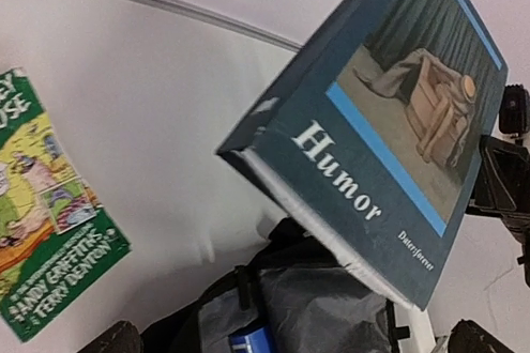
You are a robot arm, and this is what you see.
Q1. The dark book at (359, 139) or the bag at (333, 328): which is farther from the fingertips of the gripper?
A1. the bag

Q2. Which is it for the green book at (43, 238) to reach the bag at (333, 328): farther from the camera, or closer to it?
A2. farther

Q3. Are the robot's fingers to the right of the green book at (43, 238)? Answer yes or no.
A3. yes

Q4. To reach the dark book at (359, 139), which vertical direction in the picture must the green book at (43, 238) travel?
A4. up

